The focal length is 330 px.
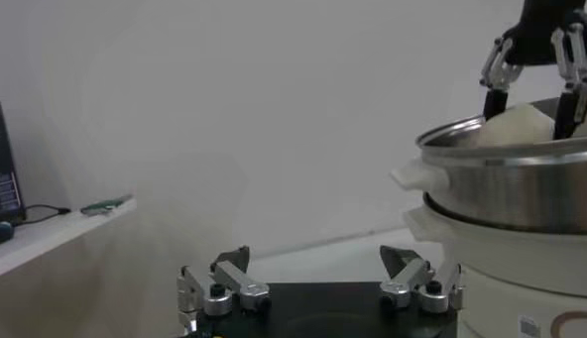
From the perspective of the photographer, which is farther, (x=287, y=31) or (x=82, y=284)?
(x=82, y=284)

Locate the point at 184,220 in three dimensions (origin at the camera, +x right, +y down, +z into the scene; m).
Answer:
(-0.246, 0.117, 0.740)

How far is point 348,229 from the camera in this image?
711 millimetres

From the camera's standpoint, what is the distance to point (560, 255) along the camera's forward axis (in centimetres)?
24.8

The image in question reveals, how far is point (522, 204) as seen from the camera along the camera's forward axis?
0.841ft

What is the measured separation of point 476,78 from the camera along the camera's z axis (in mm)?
637

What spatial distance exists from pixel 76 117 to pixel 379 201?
0.69m

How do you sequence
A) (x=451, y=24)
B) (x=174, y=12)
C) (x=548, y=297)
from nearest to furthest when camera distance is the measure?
(x=548, y=297)
(x=451, y=24)
(x=174, y=12)

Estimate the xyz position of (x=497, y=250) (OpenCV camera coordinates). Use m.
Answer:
(0.184, 0.073, 0.287)

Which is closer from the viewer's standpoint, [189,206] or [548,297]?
[548,297]

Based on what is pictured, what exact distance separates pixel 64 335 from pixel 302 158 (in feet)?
2.48

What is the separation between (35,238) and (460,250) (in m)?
0.54

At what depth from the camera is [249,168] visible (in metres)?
0.71

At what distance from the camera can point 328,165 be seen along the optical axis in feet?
2.27

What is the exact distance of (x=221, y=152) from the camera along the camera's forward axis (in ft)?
2.32

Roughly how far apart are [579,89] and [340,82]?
0.43 m

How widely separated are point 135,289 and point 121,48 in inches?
21.78

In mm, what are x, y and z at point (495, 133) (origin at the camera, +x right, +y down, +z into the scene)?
(211, -37, 336)

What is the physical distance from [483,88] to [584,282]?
49.1 cm

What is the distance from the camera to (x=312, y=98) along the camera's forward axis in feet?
2.21

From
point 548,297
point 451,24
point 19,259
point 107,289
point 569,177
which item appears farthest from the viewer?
point 107,289

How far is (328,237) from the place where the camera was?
2.353 ft

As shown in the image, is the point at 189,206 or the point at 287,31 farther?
the point at 189,206
